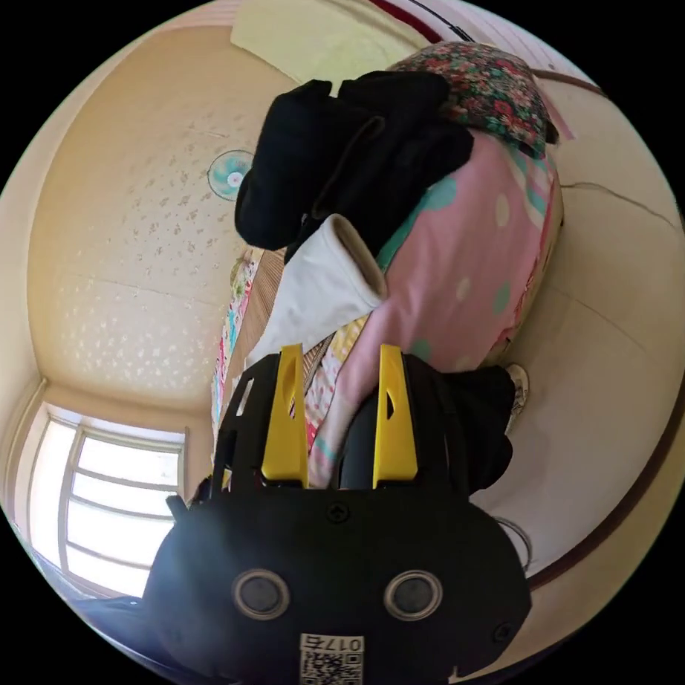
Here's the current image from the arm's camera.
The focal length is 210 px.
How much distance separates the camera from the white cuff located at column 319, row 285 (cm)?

About 26 cm

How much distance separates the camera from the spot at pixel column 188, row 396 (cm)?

About 210 cm

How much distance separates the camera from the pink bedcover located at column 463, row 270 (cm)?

About 23 cm

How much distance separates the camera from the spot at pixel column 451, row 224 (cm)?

About 20 cm

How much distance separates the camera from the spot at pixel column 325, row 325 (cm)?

About 29 cm

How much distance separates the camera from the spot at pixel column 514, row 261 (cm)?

About 26 cm

